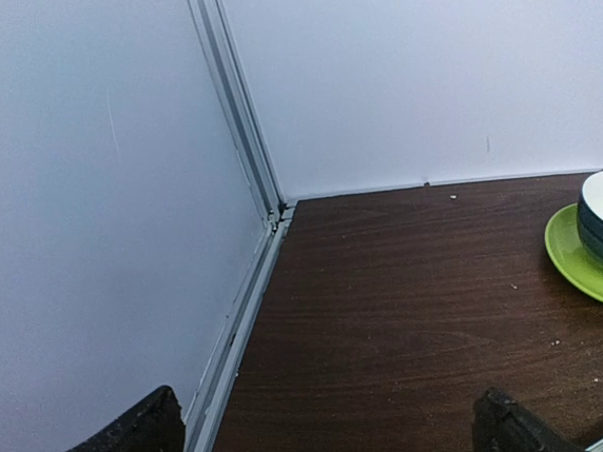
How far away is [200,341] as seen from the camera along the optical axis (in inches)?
12.41

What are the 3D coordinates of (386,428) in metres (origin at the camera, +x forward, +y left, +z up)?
(0.203, -0.054, -0.133)

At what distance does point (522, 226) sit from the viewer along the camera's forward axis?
0.323m

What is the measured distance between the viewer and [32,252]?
0.168 meters

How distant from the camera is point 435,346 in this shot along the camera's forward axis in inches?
9.64

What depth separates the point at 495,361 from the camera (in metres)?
0.216

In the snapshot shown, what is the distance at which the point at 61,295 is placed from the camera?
184mm

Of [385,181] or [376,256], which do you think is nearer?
[376,256]

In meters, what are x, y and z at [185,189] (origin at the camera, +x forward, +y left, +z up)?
(0.335, 0.114, 0.036)

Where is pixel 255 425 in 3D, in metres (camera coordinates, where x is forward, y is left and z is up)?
(0.228, 0.035, -0.144)

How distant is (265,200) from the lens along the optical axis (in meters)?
0.508

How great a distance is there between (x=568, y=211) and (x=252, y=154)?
0.395 metres

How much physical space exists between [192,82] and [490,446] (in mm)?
399

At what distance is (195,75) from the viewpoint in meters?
0.367

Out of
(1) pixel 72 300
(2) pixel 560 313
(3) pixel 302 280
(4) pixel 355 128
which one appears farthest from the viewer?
(4) pixel 355 128

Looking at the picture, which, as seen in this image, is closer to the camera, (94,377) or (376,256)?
(94,377)

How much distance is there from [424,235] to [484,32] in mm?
260

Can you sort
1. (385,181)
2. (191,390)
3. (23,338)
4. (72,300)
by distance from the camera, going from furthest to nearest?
(385,181)
(191,390)
(72,300)
(23,338)

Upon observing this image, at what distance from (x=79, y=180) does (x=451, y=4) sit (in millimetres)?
417

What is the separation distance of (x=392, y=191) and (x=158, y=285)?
12.08 inches

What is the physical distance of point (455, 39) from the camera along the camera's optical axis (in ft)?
1.173

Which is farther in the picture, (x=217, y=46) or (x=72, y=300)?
(x=217, y=46)

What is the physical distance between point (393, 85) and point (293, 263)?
9.79 inches
